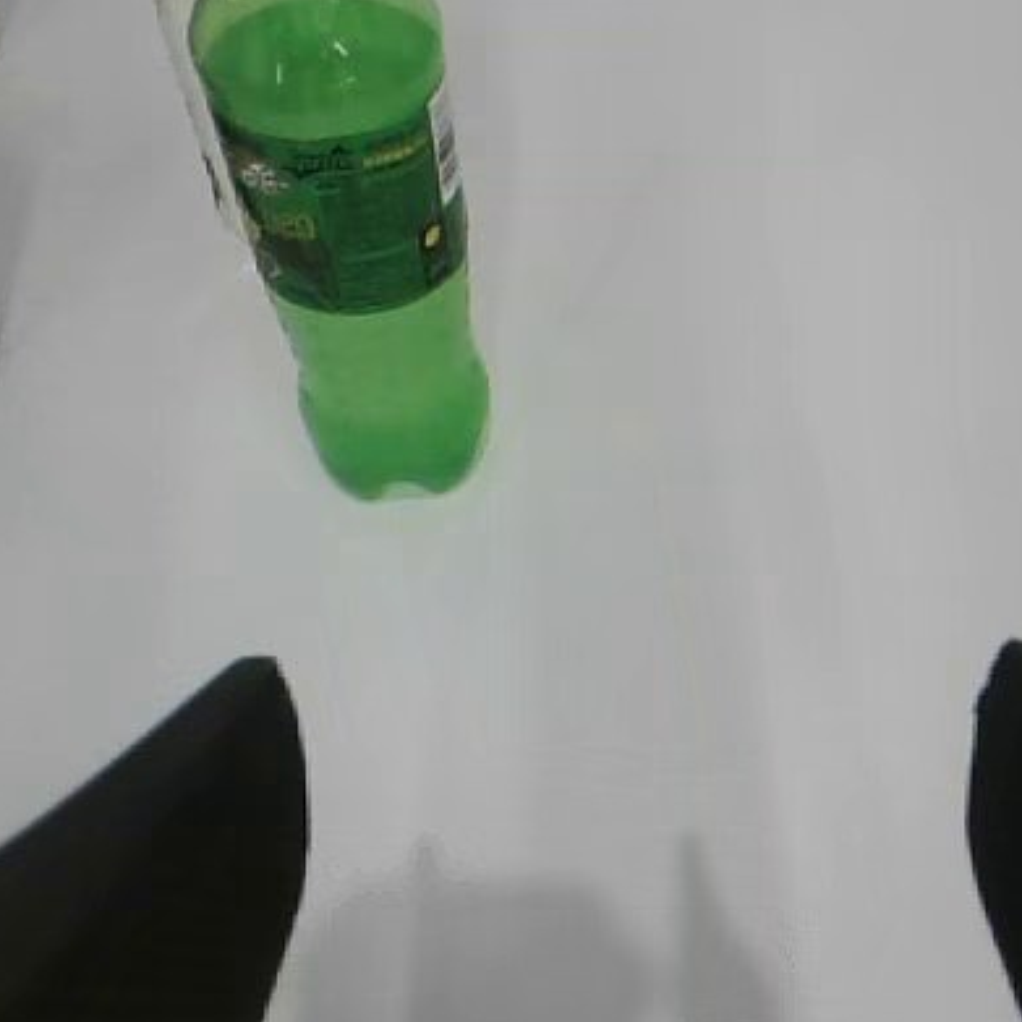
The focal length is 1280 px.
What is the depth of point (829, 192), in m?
0.513
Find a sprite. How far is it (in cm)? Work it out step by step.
Location: (343, 220)
Edge pixels: (238, 225), (459, 161)
Apparent size = √((459 − 238)² + (225 − 161)²) = 230 px
True size ≈ 5.6 cm
Depth = focal length × true size ÷ apparent size = 1280 × 5.6 ÷ 230 = 31.2 cm
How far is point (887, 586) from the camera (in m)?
0.395
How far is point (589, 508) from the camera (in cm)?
41.7
